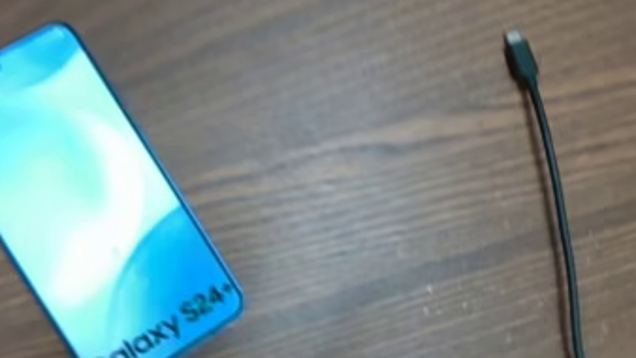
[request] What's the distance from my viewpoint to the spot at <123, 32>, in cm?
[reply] 30.3 centimetres
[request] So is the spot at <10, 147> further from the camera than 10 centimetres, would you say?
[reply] yep
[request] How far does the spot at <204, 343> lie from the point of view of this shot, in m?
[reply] 0.284 metres
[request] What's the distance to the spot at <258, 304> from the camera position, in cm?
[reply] 29.0 centimetres
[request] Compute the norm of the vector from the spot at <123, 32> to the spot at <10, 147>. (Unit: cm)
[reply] 7.4 centimetres
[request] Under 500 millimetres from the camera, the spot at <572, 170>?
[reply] yep
